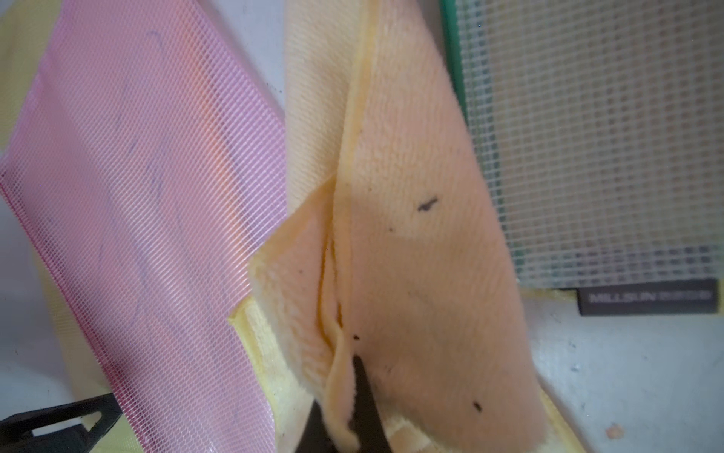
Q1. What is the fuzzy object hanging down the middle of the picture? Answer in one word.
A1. Cloth

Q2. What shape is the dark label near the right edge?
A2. A long, thin rectangle

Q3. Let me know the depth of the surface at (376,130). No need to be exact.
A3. 3 inches.

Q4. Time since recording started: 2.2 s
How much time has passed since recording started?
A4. 2.2 seconds have passed since recording started.

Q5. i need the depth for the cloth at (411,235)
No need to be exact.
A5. 3 inches.

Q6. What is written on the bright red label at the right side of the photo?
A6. The label at the right is dark grey or black, not bright red, and it appears to read "MILLSUN".

